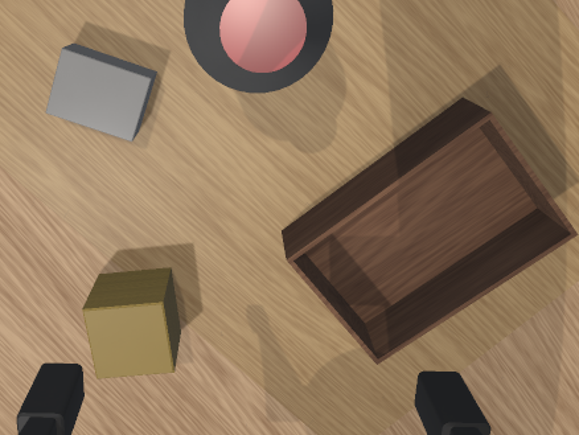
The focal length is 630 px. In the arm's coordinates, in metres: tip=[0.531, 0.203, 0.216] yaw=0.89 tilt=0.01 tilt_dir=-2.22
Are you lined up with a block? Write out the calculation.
Block: at (101, 91)
Spot straight below the gripper: (242, 122)
Error right in the picture ~ -0.088 m
Error up in the picture ~ 0.026 m
Picture right, in the arm's axes = (cos(yaw), sin(yaw)) = (cos(0.89), sin(0.89)) = (0.629, 0.777)
Picture up, in the arm's axes = (-sin(yaw), cos(yaw)) = (-0.777, 0.629)
Move = error right * picture right + error up * picture up = -0.088 * (0.629, 0.777) + 0.026 * (-0.777, 0.629) = (-0.076, -0.052) m
New position = tip + move = (0.531, 0.203) + (-0.076, -0.052) = (0.455, 0.151) m
Length of the move = sqrt((-0.076)**2 + (-0.052)**2) = 0.092 m
Lined up (within 0.02 m)? 0.092 >= 0.02, so no
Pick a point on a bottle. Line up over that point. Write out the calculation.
Bottle: at (258, 16)
Spot straight below the gripper: (242, 122)
Error right in the picture ~ 0.002 m
Error up in the picture ~ 0.080 m
Picture right, in the arm's axes = (cos(yaw), sin(yaw)) = (cos(0.89), sin(0.89)) = (0.629, 0.777)
Picture up, in the arm's axes = (-sin(yaw), cos(yaw)) = (-0.777, 0.629)
Move = error right * picture right + error up * picture up = 0.002 * (0.629, 0.777) + 0.080 * (-0.777, 0.629) = (-0.061, 0.052) m
New position = tip + move = (0.531, 0.203) + (-0.061, 0.052) = (0.470, 0.255) m
Length of the move = sqrt((-0.061)**2 + 0.052**2) = 0.080 m
Lined up to begin with (within 0.02 m)? 0.080 >= 0.02, so no
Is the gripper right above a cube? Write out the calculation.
Cube: at (132, 323)
Spot straight below the gripper: (242, 122)
Error right in the picture ~ -0.069 m
Error up in the picture ~ -0.123 m
Picture right, in the arm's axes = (cos(yaw), sin(yaw)) = (cos(0.89), sin(0.89)) = (0.629, 0.777)
Picture up, in the arm's axes = (-sin(yaw), cos(yaw)) = (-0.777, 0.629)
Move = error right * picture right + error up * picture up = -0.069 * (0.629, 0.777) + (-0.123) * (-0.777, 0.629) = (0.052, -0.131) m
New position = tip + move = (0.531, 0.203) + (0.052, -0.131) = (0.583, 0.072) m
Length of the move = sqrt(0.052**2 + (-0.131)**2) = 0.141 m
Lined up (within 0.02 m)? 0.141 >= 0.02, so no
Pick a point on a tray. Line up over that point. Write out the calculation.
Tray: at (426, 230)
Spot straight below the gripper: (242, 122)
Error right in the picture ~ 0.130 m
Error up in the picture ~ -0.073 m
Picture right, in the arm's axes = (cos(yaw), sin(yaw)) = (cos(0.89), sin(0.89)) = (0.629, 0.777)
Picture up, in the arm's axes = (-sin(yaw), cos(yaw)) = (-0.777, 0.629)
Move = error right * picture right + error up * picture up = 0.130 * (0.629, 0.777) + (-0.073) * (-0.777, 0.629) = (0.138, 0.055) m
New position = tip + move = (0.531, 0.203) + (0.138, 0.055) = (0.669, 0.258) m
Length of the move = sqrt(0.138**2 + 0.055**2) = 0.149 m
Lined up to begin with (within 0.02 m)? 0.149 >= 0.02, so no
